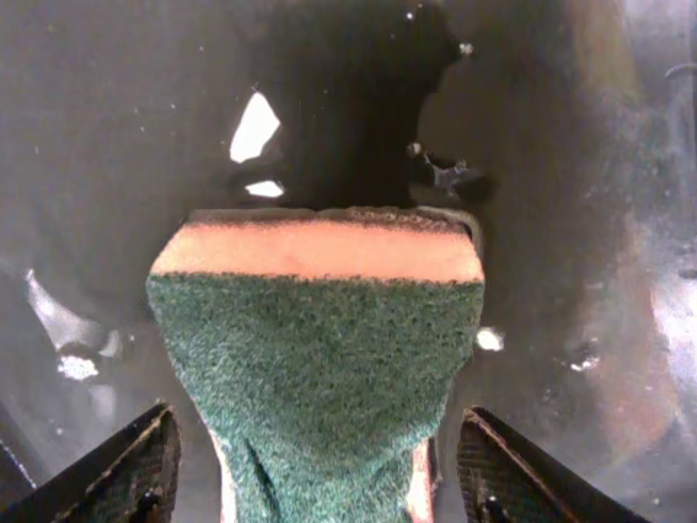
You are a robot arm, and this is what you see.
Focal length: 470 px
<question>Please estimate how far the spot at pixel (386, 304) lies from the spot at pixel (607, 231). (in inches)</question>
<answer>2.1 in</answer>
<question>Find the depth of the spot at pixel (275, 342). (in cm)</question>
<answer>7.6 cm</answer>
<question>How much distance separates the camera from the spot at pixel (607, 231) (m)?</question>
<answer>0.097 m</answer>
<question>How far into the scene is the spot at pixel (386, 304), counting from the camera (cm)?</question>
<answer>7.4 cm</answer>
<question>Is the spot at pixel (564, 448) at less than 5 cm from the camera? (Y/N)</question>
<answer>N</answer>
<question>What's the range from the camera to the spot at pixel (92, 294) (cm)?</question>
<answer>10.3 cm</answer>
